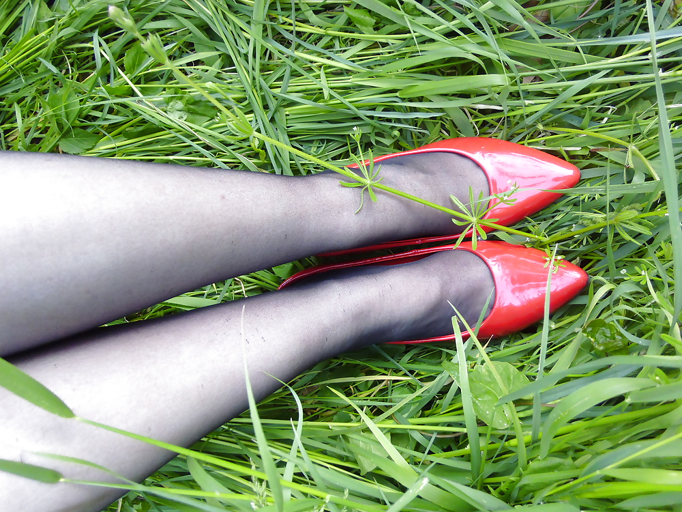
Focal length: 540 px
Query: How wide should I open the fingers to get around the red high heel shoe at [508, 282]?
Result: ~3.3 inches
Query: From where this photo was taken, how far away is the broad green leaf at [494, 391]?
Result: ~15.5 inches
Query: Teleop here, how wide is the broad green leaf at [494, 391] so I can set the jaws?
Result: ~1.8 inches
Query: distance from camera to the red high heel shoe at [508, 282]?
Result: ~19.5 inches
Query: What's your best estimate of how long the red high heel shoe at [508, 282] is?
Result: ~10.5 inches
